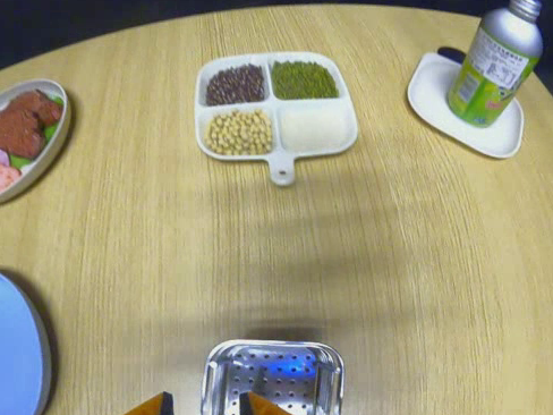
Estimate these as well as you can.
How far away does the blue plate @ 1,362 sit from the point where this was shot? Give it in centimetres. ~25.8cm.
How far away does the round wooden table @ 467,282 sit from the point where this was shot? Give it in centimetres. ~28.6cm.
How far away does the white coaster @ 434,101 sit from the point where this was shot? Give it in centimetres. ~36.2cm.
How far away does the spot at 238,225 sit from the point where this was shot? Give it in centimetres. ~31.9cm.
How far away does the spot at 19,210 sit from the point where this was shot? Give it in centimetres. ~34.0cm.
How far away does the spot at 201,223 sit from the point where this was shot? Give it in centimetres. ~32.2cm.
